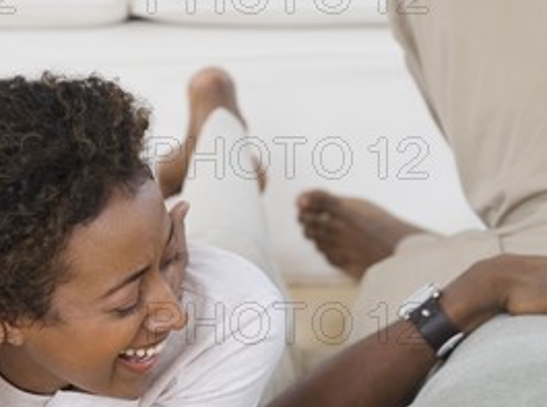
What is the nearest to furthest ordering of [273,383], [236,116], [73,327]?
[73,327] → [273,383] → [236,116]

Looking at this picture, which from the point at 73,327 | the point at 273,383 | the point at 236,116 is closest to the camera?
the point at 73,327

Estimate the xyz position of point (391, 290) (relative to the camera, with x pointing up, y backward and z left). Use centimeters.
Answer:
(-10, -218, -14)

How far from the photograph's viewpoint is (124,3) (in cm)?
281

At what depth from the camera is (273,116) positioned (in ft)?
9.09

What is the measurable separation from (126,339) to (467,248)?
0.72 m

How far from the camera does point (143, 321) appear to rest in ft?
4.97

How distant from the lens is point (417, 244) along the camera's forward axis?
2.32m

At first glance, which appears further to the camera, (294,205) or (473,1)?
(294,205)

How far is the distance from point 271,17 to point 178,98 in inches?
7.3

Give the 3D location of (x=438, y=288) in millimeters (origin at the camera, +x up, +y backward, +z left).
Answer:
(-93, -2010, -181)

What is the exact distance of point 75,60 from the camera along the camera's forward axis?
2818 millimetres

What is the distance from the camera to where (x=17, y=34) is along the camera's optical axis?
283 centimetres

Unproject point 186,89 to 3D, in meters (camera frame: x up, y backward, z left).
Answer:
(0.17, -2.75, 0.13)

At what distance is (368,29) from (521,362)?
45.3 inches

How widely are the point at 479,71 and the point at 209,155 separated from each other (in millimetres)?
384

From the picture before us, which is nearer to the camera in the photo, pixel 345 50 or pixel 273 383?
pixel 273 383

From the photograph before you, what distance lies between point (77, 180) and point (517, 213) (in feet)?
2.84

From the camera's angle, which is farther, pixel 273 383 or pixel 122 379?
pixel 273 383

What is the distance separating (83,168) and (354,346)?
506mm

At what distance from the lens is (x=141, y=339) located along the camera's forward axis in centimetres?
154

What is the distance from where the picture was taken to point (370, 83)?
277 cm

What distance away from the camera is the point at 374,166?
275 cm
